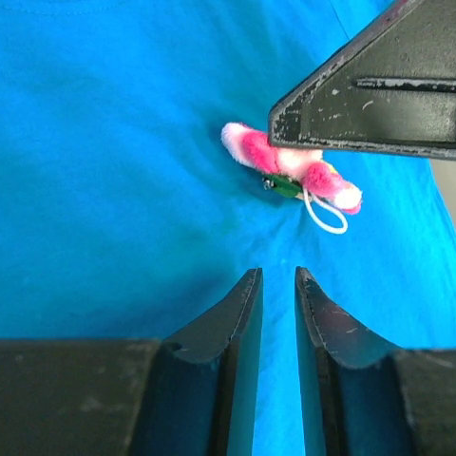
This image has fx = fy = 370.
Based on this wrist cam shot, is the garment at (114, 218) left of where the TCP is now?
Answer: yes
